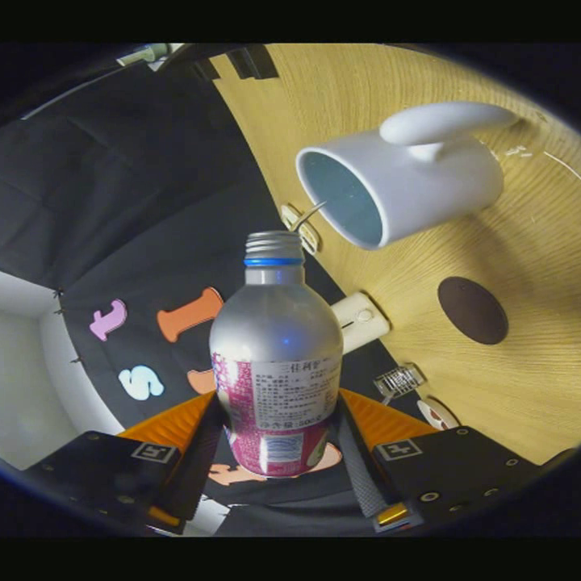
From the camera's view, would pushing the white cup at pixel x=403, y=176 on its left side make it slide toward the silver bottle at pixel x=274, y=340?
Answer:
no
Keeping the white cup at pixel x=403, y=176 visible while masking the silver bottle at pixel x=274, y=340, from which side of the image should a card slide in: right or left?
Answer:
left
